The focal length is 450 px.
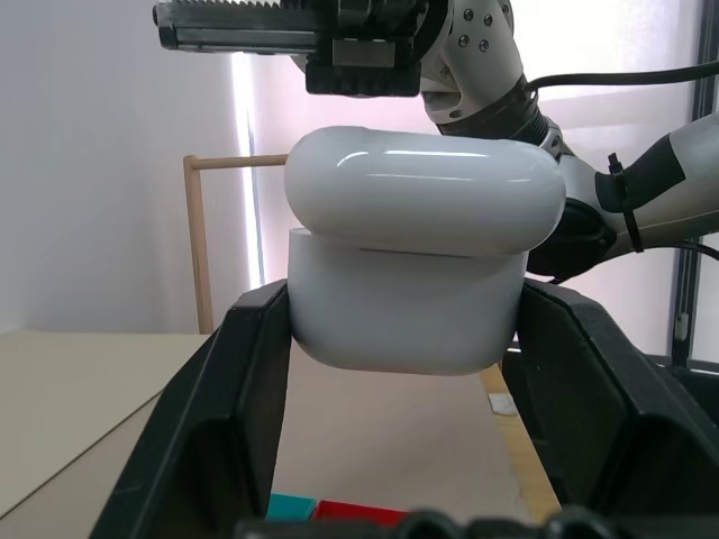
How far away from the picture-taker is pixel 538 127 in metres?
0.281

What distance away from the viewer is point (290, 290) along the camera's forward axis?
0.096 metres

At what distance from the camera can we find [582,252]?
0.292 m

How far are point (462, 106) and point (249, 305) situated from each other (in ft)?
0.717

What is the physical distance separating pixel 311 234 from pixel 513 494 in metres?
0.310

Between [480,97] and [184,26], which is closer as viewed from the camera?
[184,26]

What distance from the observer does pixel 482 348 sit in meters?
0.091

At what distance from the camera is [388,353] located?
93 mm

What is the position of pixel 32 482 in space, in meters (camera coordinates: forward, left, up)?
(0.346, 0.260, -0.166)

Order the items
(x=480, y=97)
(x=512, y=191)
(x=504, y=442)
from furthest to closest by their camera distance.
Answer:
(x=504, y=442), (x=480, y=97), (x=512, y=191)

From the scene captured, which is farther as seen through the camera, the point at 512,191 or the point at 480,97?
the point at 480,97

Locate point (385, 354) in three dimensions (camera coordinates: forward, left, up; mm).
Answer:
(94, -6, -17)

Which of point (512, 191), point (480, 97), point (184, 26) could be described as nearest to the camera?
point (512, 191)

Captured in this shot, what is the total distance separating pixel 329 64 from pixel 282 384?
0.091m

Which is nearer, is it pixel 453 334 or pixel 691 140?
pixel 453 334

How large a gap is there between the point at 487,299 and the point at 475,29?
0.632 feet

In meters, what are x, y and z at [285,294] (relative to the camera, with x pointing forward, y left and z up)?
(0.097, 0.016, -0.005)

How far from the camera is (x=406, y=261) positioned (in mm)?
88

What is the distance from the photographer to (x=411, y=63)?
0.135 metres

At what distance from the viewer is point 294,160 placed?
0.262ft

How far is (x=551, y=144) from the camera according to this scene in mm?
288

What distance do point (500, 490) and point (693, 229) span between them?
0.731 feet
